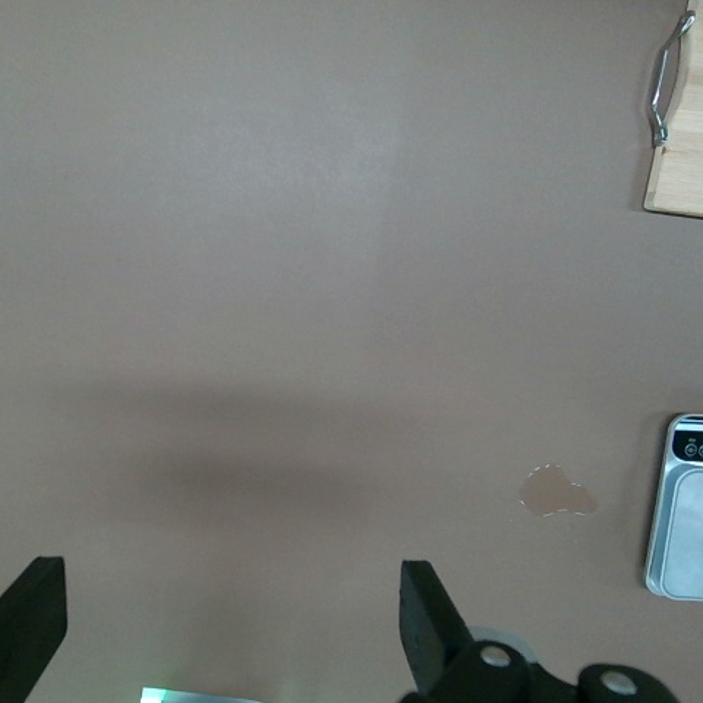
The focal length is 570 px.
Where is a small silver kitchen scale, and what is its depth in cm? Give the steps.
Location: (692, 552)
Endpoints: (690, 415), (690, 599)
Span in the image = 599 - 415 = 184 px
Actual span ≈ 19.5 cm
Depth = focal length * actual span / span in the image = 570 * 19.5 / 184 = 60.4 cm
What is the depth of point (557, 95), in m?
0.537
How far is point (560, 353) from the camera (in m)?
0.581
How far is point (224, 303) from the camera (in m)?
0.576
